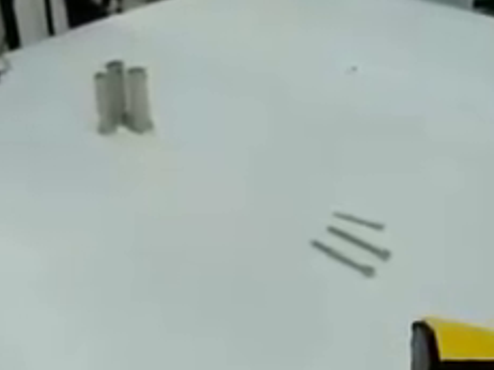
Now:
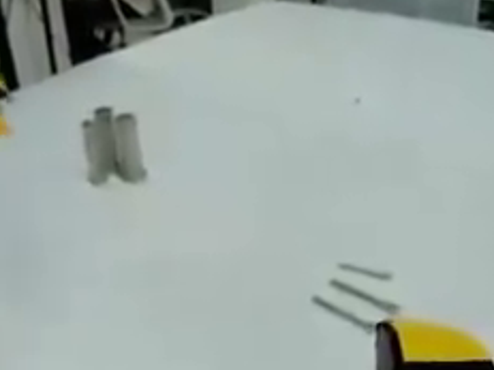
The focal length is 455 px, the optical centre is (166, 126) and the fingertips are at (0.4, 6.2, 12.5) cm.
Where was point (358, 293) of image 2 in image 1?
[354, 240]
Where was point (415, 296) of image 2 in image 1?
[407, 248]
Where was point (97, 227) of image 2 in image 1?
[105, 177]
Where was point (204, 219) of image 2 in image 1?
[209, 170]
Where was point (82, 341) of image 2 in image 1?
[92, 280]
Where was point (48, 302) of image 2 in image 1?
[55, 246]
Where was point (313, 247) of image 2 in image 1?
[312, 203]
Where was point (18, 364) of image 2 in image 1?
[28, 311]
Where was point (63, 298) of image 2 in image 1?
[73, 240]
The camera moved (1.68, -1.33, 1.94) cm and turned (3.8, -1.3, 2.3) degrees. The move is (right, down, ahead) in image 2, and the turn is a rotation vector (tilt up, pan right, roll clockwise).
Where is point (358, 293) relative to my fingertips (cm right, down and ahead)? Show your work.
In image 1: (354, 240)
Lens distortion: too large to triangulate
Depth by eye ~ 27.1 cm
Right of the camera ~ 12.9 cm
Down from the camera ~ 11.2 cm
From the fingertips = (right, down, depth) - fingertips = (12.9, 11.2, 27.1) - (0.4, 6.2, 12.5) = (12.5, 5.0, 14.6) cm
Would the fingertips close on that exact spot? no
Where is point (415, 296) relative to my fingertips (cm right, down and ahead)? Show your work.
In image 1: (407, 248)
Lens distortion: too large to triangulate
Depth by eye ~ 25.8 cm
Right of the camera ~ 16.8 cm
Down from the camera ~ 11.4 cm
From the fingertips = (right, down, depth) - fingertips = (16.8, 11.4, 25.8) - (0.4, 6.2, 12.5) = (16.4, 5.2, 13.3) cm
Would the fingertips close on that exact spot? no
